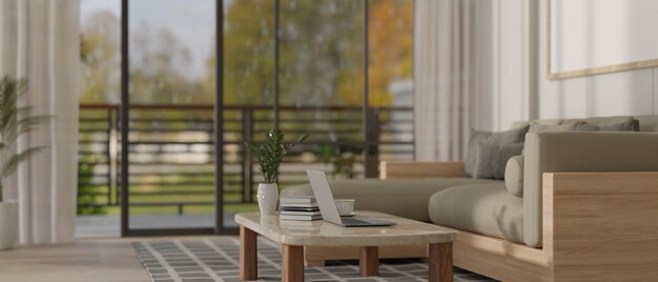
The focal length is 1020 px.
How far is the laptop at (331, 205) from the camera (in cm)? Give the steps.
Edges: (308, 169), (387, 226)
Actual size ≈ 43.1 cm
Size in pixels = √((387 - 308)² + (226 - 169)²) = 97 px
Distance from the camera = focal length × actual size / size in pixels = 1020 × 43.1 / 97 = 453.2 cm
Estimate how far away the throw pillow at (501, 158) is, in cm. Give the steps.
Edges: (474, 177), (523, 142)
Actual size ≈ 36.7 cm
Size in pixels = √((523 - 474)² + (177 - 142)²) = 60 px
Distance from the camera = focal length × actual size / size in pixels = 1020 × 36.7 / 60 = 623.9 cm
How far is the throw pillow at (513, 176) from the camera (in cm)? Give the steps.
Edges: (515, 155), (514, 195)
Actual size ≈ 18.3 cm
Size in pixels = √((515 - 514)² + (195 - 155)²) = 40 px
Distance from the camera = focal length × actual size / size in pixels = 1020 × 18.3 / 40 = 466.6 cm
